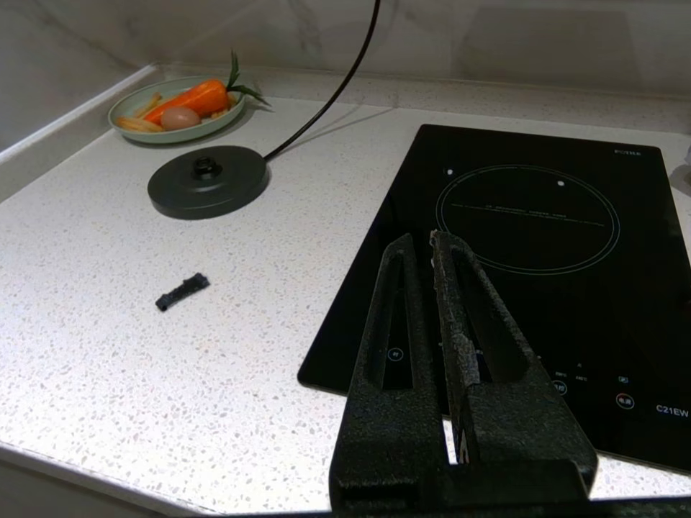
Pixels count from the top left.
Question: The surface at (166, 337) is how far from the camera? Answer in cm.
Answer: approx. 42.0 cm

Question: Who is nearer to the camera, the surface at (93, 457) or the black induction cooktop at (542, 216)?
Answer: the surface at (93, 457)

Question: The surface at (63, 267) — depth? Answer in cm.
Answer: approx. 50.6 cm

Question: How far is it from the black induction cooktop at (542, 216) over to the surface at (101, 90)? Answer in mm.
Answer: approx. 660 mm

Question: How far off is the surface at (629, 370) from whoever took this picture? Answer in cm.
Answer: approx. 33.3 cm

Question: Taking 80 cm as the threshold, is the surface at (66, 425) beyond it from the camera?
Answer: no

